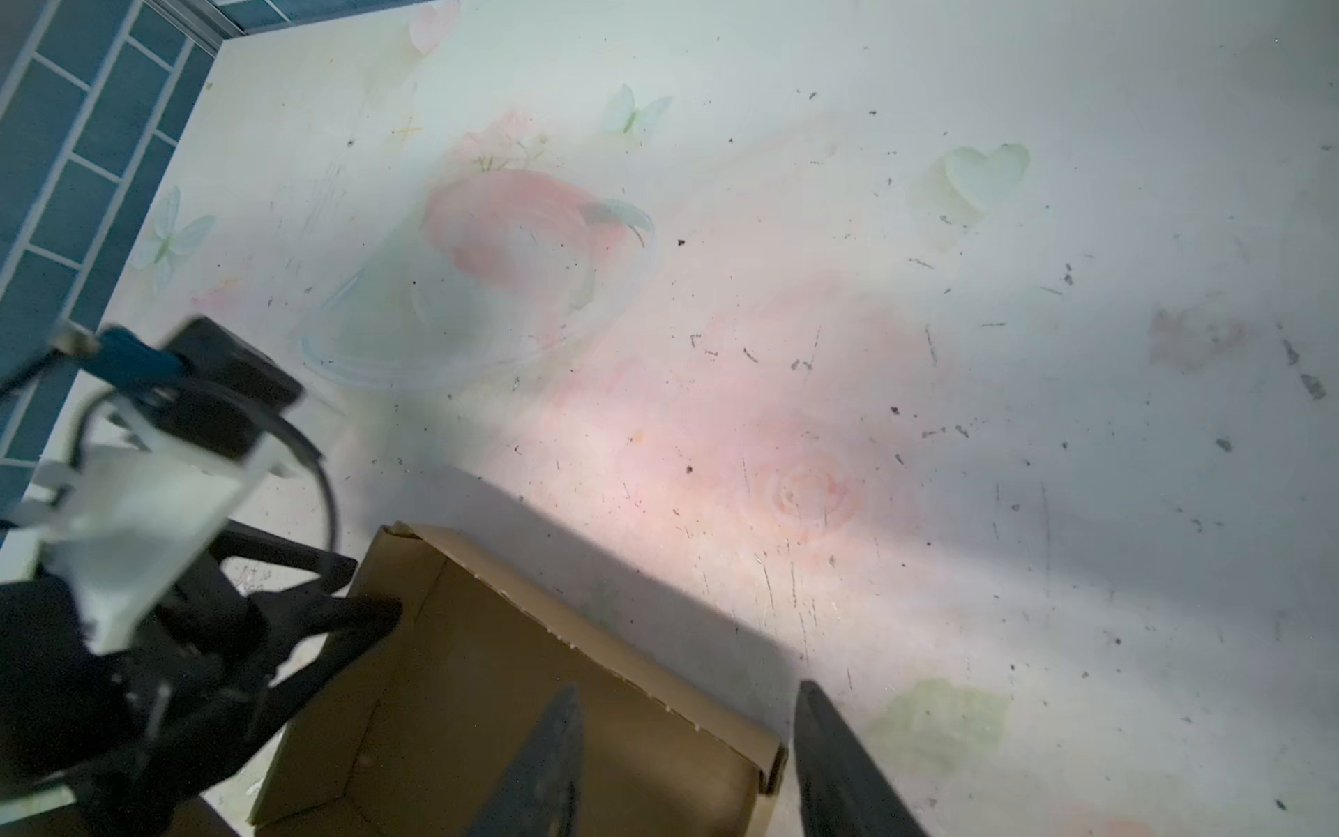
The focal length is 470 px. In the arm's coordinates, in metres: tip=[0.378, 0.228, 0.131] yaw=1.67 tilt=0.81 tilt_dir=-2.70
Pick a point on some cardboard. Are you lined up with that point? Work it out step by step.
Cardboard: pixel (397, 751)
Going straight down, the gripper lands at: (768, 641)
Offset right in the image ~ -0.193 m
Offset up in the image ~ -0.055 m
Image right, in the arm's axes = (cos(yaw), sin(yaw)) = (cos(1.67), sin(1.67)) = (-0.099, 0.995)
Image up, in the arm's axes = (-sin(yaw), cos(yaw)) = (-0.995, -0.099)
Move = offset right * image right + offset up * image up = -0.193 * (-0.099, 0.995) + (-0.055) * (-0.995, -0.099) = (0.074, -0.187) m
Goal = tip + move = (0.378, 0.228) + (0.074, -0.187) = (0.452, 0.041) m
Length of the move = sqrt(0.074**2 + (-0.187)**2) = 0.201 m
Lined up (within 0.02 m)? 0.201 >= 0.02, so no
